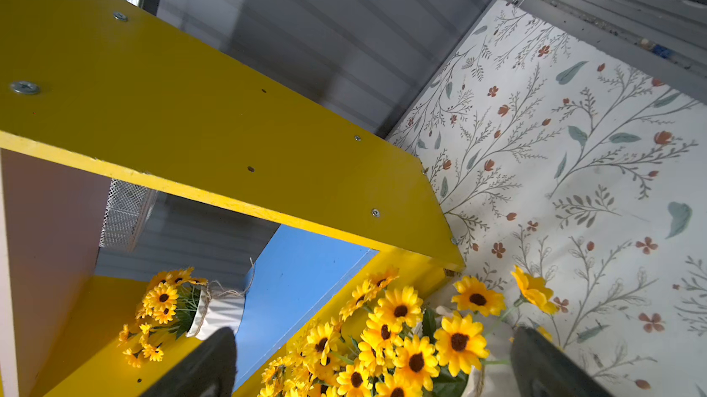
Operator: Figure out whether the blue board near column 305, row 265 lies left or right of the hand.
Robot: Left.
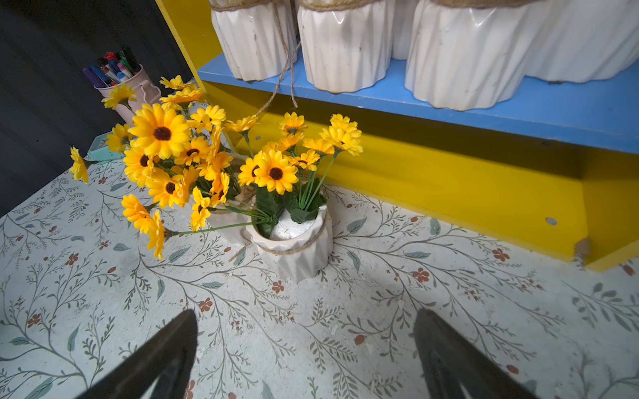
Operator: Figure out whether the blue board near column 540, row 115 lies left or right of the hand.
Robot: Right.
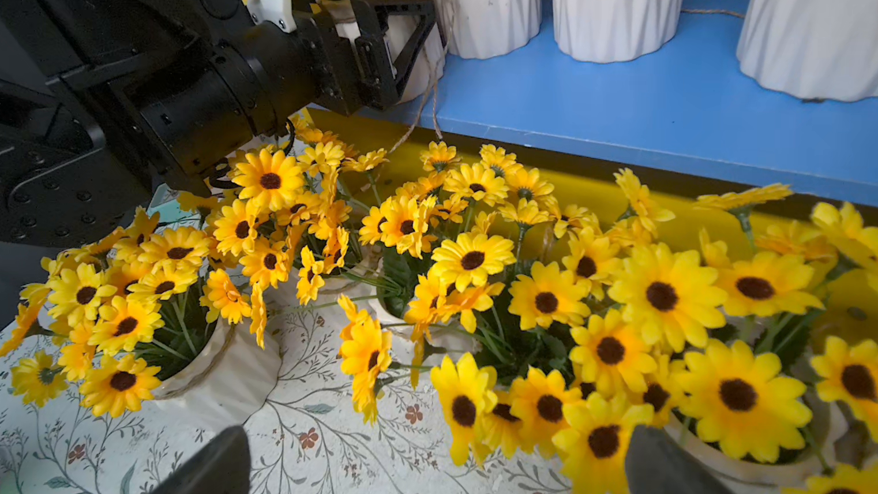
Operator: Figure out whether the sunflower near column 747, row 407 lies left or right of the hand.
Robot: Right.
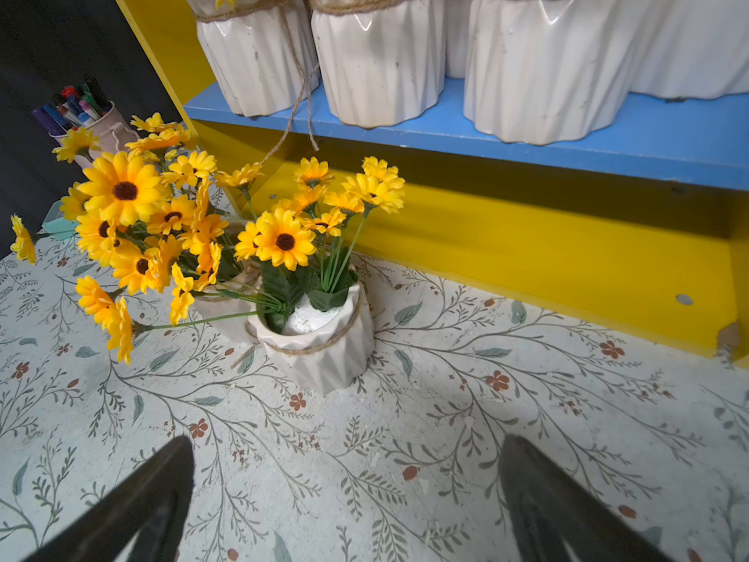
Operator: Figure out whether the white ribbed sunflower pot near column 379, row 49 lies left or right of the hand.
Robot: Right.
